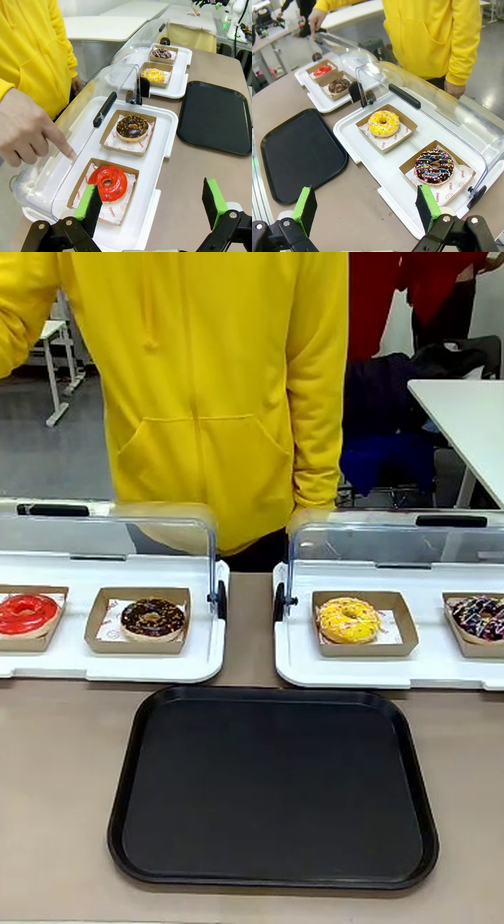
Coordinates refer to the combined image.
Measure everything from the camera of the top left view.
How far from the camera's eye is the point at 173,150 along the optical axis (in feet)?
1.721

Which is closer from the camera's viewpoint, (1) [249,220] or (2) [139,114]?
(1) [249,220]

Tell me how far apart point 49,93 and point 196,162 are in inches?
18.68

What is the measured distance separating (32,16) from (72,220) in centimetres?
51.7

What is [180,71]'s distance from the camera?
0.794 metres

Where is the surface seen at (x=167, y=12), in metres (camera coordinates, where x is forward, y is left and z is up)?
(1.770, -0.427, 1.239)

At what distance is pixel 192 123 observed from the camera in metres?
0.591

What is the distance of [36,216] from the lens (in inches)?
14.97

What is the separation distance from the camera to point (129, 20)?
4.224 ft

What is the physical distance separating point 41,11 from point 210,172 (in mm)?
646

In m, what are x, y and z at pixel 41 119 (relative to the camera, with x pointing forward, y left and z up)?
(0.248, 0.119, 0.010)

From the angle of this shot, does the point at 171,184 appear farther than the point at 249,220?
Yes

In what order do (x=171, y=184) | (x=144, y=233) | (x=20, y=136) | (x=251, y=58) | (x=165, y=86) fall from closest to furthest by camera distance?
(x=20, y=136)
(x=144, y=233)
(x=171, y=184)
(x=165, y=86)
(x=251, y=58)

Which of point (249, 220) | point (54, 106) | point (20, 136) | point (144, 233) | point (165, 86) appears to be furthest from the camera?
point (165, 86)

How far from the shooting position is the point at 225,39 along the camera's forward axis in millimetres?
1699

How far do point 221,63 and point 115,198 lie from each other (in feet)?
2.920

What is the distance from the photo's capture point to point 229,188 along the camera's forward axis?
430mm

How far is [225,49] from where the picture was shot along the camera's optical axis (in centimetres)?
208.3

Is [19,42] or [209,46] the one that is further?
[209,46]

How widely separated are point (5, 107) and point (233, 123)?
2.135ft

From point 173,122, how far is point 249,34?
2055mm

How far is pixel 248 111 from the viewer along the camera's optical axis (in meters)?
0.620

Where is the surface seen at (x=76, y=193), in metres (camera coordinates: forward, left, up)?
(0.418, 0.120, -0.157)
